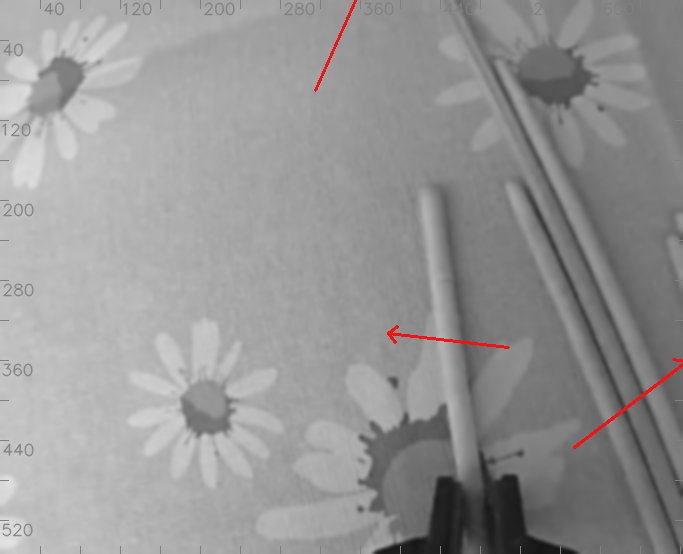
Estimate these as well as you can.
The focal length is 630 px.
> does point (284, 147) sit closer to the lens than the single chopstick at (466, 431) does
no
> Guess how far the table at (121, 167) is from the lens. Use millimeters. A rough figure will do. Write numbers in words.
one hundred sixty-four millimetres
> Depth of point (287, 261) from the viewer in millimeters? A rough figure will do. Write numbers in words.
one hundred forty-six millimetres
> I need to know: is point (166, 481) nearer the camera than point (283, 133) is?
yes
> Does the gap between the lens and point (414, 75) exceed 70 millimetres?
yes
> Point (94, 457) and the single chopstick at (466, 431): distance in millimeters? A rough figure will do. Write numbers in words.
ninety millimetres
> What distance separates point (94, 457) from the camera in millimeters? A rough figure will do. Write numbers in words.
one hundred forty-two millimetres
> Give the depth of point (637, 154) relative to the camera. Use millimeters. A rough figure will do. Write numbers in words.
one hundred thirty-eight millimetres
